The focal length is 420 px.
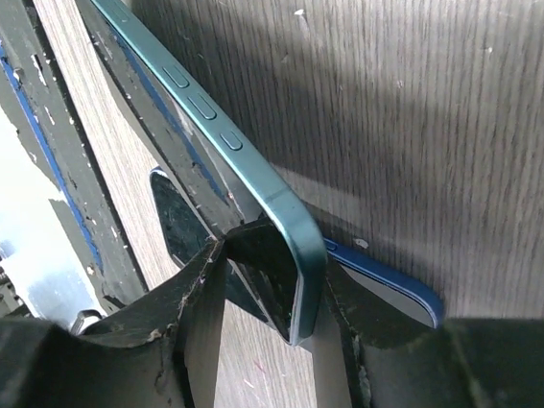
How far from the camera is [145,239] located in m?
0.281

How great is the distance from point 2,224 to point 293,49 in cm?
58.6

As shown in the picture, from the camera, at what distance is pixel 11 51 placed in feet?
0.875

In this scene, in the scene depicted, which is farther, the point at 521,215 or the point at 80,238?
the point at 80,238

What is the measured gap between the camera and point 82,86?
0.751 feet

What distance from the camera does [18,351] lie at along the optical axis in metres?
0.033

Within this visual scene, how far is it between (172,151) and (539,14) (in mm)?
115

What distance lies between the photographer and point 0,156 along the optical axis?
0.395 m

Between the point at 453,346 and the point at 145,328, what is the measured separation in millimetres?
54

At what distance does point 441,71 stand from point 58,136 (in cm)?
26.7

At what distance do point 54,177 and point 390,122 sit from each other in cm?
29.1

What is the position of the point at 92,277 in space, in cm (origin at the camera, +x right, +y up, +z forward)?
(-17.3, -7.1, 40.1)

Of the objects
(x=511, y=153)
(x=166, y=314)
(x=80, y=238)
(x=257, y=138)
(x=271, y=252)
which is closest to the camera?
(x=166, y=314)

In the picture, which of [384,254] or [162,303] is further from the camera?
[384,254]

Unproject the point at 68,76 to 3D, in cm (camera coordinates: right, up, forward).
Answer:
(-11.5, 7.2, 23.4)

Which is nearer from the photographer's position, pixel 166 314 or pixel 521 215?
pixel 166 314

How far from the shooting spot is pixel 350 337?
6.6 cm

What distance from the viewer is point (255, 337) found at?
9.77 inches

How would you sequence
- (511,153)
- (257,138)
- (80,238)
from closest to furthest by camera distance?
(511,153) → (257,138) → (80,238)

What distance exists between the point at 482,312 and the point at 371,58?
0.286 feet

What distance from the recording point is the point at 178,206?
203 millimetres

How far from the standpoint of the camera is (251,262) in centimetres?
14.0

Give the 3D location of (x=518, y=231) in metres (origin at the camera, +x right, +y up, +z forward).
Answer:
(0.067, -0.008, 0.111)
